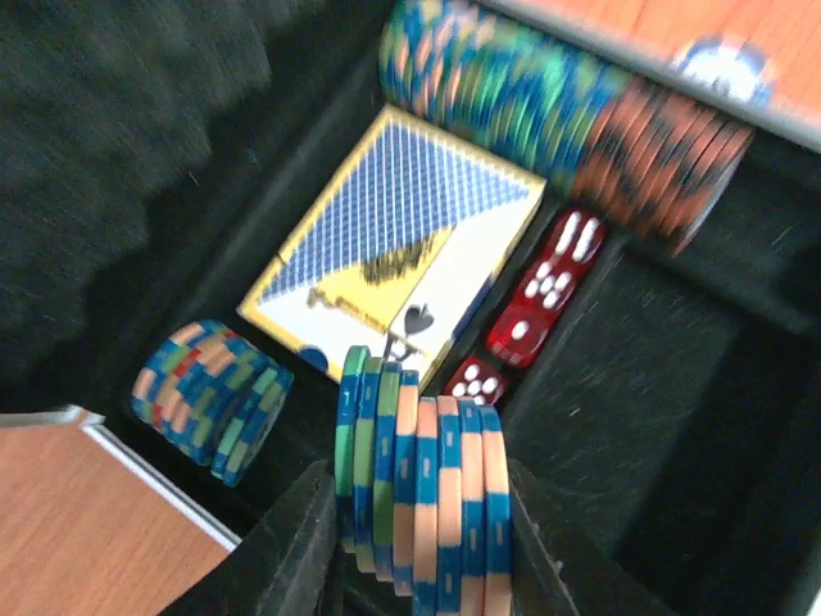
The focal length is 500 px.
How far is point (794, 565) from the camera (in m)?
0.137
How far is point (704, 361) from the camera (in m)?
0.168
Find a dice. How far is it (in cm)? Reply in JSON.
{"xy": [517, 336], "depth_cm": 16.6}
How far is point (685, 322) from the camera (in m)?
0.171
